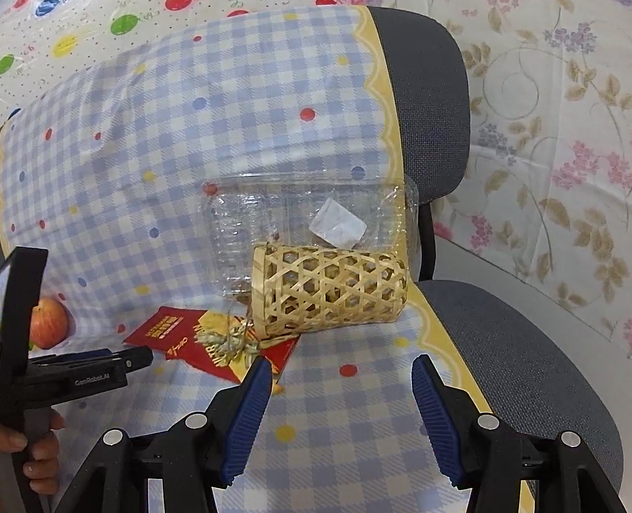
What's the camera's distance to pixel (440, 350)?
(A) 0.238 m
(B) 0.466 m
(A)

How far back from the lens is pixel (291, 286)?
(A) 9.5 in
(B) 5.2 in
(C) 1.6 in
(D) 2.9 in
(A)

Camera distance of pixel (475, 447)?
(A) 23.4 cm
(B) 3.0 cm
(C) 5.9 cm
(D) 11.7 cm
(C)

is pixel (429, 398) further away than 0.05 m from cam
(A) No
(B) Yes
(B)

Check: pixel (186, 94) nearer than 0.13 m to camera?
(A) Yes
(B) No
(B)

